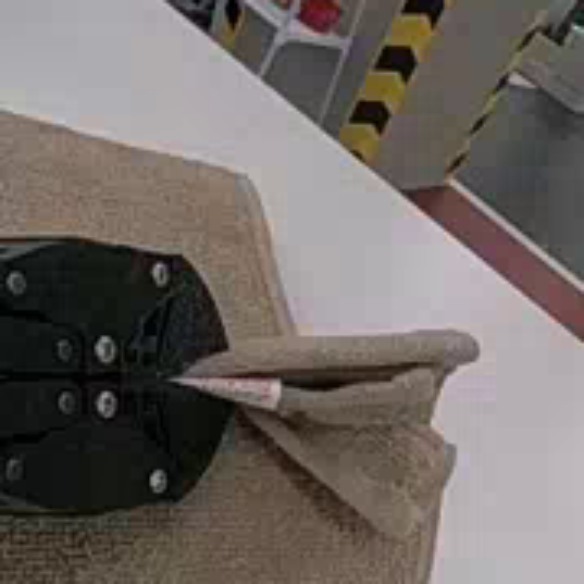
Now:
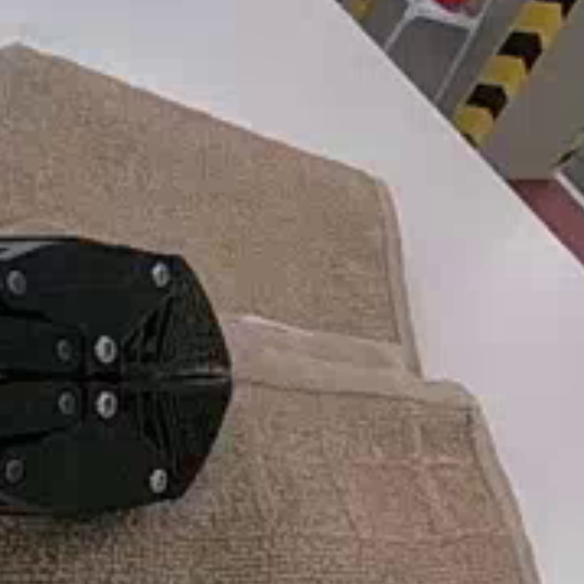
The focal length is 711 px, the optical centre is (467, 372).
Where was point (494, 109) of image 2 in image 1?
[378, 124]
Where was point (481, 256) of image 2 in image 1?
[353, 239]
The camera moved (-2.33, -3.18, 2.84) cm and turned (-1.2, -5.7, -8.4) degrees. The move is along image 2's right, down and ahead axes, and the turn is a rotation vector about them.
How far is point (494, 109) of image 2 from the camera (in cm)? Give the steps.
Same point in image 1: (378, 124)
Lens distortion: small
Without the rotation = (378, 124) rotated by (1.2, 5.7, 8.4) degrees = (487, 103)
Parallax in x = 487 - 494 = -7 px, too small to triangulate
Depth by eye ≈ 231.2 cm
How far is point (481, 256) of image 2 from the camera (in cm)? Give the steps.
Same point in image 1: (353, 239)
Lens distortion: small
Without the rotation = (353, 239) rotated by (1.2, 5.7, 8.4) degrees = (446, 215)
Parallax in y = 215 - 256 = -41 px
Pixels from centre = 215 - 372 = -157 px
Depth = (focal length · move down - pixels from centre · move ahead) / parallax = (711 · (-3.18) - (-157) · 2.84) / (-41) = (-2260.98 - (-445.88)) / (-41) = -1815.1 / (-41) = 44.3 cm
